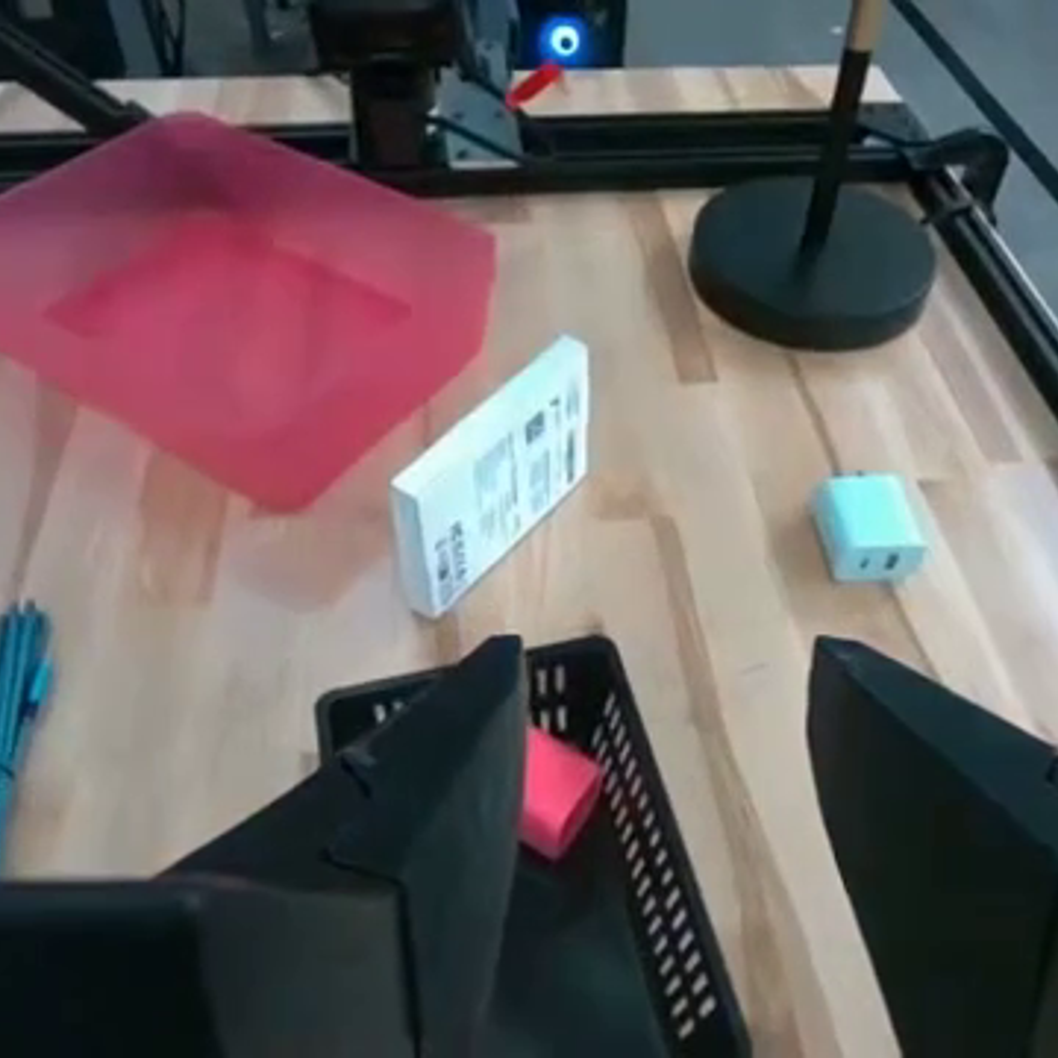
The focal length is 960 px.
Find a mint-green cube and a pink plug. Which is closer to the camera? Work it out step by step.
Mint-green cube: pixel (871, 533), depth ≈ 45.2 cm
Pink plug: pixel (562, 774), depth ≈ 35.9 cm
Comparison: 35.9 < 45.2
Closer: pink plug
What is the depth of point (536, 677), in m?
0.37
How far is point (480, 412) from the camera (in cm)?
40.4
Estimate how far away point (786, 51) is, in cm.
290.8
